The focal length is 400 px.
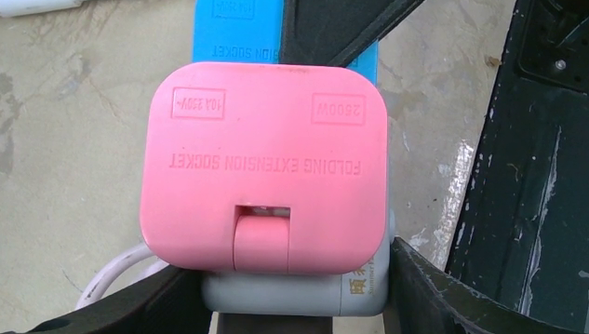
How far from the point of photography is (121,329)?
0.080 metres

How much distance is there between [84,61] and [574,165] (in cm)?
43.9

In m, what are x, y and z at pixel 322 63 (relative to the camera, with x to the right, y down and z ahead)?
(0.010, -0.034, 0.133)

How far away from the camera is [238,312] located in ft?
0.409

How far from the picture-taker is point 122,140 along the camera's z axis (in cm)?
34.9

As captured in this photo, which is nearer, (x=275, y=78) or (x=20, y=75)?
(x=275, y=78)

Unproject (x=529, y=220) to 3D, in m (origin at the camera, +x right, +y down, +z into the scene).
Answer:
(0.194, 0.044, 0.312)

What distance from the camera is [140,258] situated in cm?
31.5

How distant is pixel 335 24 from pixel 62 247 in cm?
29.4

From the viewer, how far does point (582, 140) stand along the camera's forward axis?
1.080ft

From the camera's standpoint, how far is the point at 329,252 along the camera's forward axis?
98 mm

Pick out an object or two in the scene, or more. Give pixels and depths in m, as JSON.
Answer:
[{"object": "blue panel", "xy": [237, 27], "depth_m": 0.141}, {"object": "plug", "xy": [265, 167], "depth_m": 0.101}, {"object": "socket", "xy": [288, 295], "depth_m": 0.120}]

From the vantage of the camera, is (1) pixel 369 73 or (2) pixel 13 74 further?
(2) pixel 13 74

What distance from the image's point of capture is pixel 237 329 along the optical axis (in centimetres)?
13.8

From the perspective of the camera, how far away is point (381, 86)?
356 mm

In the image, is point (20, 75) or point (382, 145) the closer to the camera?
point (382, 145)

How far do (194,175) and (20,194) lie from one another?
308 millimetres

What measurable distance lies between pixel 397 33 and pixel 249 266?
328mm
